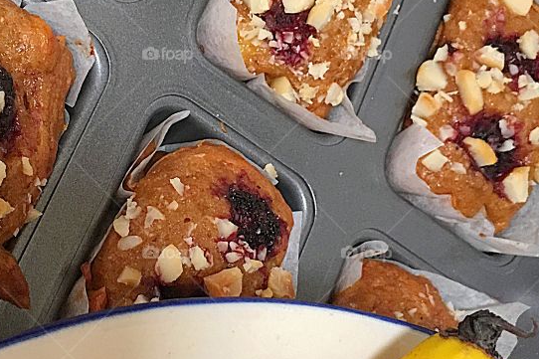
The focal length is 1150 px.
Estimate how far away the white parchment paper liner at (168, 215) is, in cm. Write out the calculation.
Edge pixels: (69, 292), (295, 292)
Real size: about 6.9 cm
Apparent size = 295 - 69 = 226 px
Distance = focal length * real size / apparent size = 1150 * 6.9 / 226 = 35.1 cm
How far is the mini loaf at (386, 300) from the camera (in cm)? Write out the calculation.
Edge pixels: (336, 290), (458, 322)
Real size: about 4.0 cm
Apparent size = sqrt((458 - 336)^2 + (322 - 290)^2) = 126 px
Distance = focal length * real size / apparent size = 1150 * 4.0 / 126 = 36.5 cm
